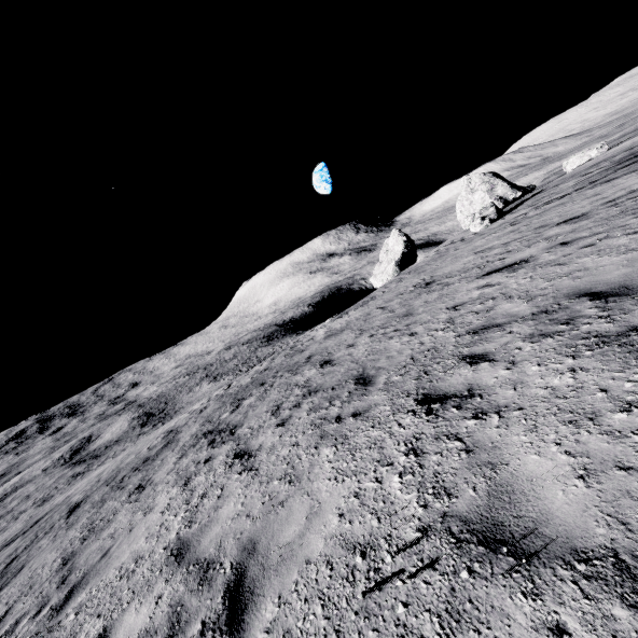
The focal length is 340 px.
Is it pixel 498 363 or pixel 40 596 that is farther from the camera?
pixel 40 596

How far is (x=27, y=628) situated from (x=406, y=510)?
626cm

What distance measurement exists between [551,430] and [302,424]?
4.28 metres

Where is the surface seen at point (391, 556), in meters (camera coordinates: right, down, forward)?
(0.58, 1.89, 2.77)

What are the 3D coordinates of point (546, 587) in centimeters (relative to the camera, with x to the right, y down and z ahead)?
(138, 162, 210)

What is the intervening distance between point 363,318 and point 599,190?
9391 mm

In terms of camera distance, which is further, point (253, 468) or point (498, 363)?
point (253, 468)

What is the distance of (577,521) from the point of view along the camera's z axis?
2333mm

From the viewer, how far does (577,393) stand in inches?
132

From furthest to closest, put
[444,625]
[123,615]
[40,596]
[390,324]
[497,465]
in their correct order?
[390,324]
[40,596]
[123,615]
[497,465]
[444,625]

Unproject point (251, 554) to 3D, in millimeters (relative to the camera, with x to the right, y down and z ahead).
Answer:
(-748, 2619, 3884)

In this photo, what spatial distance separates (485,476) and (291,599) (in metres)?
2.01

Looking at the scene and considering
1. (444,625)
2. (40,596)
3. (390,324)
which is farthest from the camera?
(390,324)

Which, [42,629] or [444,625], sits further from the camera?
[42,629]

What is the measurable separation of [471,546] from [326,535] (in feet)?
4.97

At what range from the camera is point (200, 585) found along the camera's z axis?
386 cm

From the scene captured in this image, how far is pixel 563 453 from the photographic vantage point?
2852 millimetres

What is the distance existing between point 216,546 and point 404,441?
2.71 m

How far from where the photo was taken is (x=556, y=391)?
11.6ft

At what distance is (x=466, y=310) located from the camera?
7464 mm

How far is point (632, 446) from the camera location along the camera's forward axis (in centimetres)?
257

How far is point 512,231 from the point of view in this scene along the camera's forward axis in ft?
45.7

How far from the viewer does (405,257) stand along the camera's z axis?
41850 mm
